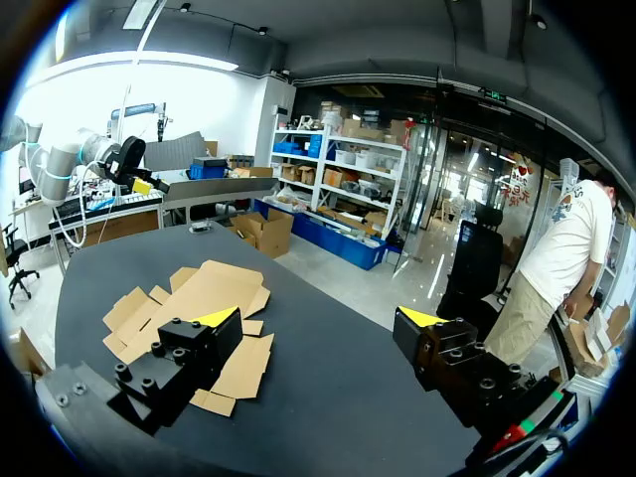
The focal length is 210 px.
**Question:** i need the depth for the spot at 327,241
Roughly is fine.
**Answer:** 2.5 metres from the camera.

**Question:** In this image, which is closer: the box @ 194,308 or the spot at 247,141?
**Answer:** The box @ 194,308 is closer to the camera.

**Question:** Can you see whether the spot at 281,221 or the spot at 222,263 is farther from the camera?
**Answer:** The spot at 281,221 lies farther out.

